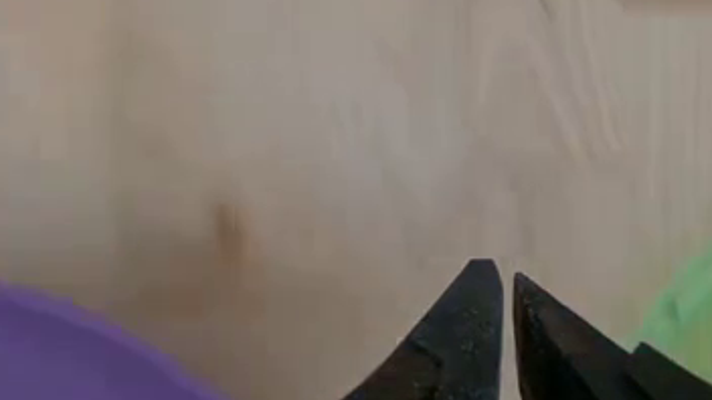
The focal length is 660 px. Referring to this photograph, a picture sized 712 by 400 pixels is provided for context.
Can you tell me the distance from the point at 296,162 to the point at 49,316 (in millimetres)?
64

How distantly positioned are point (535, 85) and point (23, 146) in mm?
128

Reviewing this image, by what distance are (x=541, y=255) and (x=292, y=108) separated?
7.8 centimetres

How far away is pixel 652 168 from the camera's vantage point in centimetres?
18.4

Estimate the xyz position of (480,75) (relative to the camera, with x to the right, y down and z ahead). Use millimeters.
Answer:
(34, -34, 176)

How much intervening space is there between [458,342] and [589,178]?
0.398ft

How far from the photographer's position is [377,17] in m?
0.17

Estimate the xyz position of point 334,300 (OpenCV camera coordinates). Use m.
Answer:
(-0.005, 0.025, 0.169)

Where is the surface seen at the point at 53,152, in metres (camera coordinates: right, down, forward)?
(-0.068, -0.011, 0.159)

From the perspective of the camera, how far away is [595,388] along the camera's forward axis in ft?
0.21

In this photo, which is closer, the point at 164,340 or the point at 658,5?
the point at 164,340

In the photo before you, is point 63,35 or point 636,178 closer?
point 63,35

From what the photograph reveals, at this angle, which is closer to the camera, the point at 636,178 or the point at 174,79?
the point at 174,79

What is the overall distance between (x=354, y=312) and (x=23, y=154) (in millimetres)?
85

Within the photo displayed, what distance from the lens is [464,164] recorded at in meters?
0.17

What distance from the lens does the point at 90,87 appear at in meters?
0.16

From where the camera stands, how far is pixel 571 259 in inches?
7.08

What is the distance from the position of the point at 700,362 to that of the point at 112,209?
6.58 inches

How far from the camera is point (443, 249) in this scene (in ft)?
0.57

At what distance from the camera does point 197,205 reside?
0.537 ft

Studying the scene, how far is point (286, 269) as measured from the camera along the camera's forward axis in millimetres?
167
